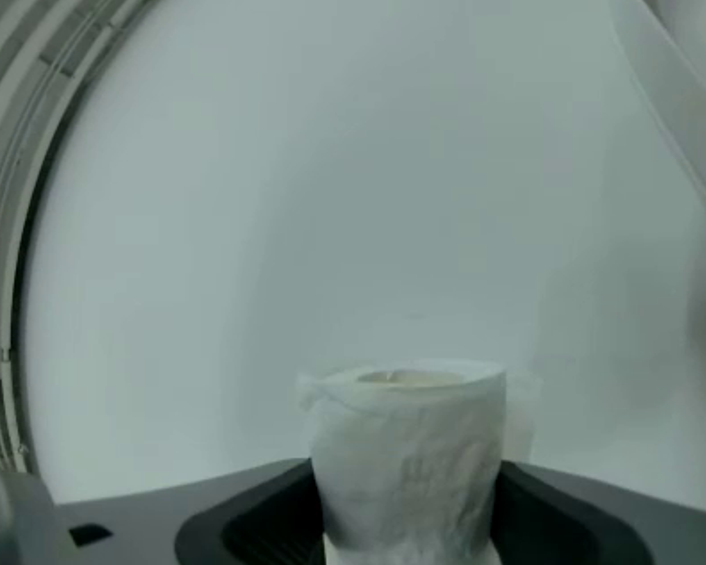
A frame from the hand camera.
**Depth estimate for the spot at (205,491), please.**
5.2 cm.

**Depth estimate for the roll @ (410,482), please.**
6.0 cm.

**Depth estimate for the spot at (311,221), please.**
24.1 cm.

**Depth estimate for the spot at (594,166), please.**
16.8 cm.

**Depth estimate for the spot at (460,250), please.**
19.3 cm.

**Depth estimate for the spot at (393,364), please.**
19.4 cm.

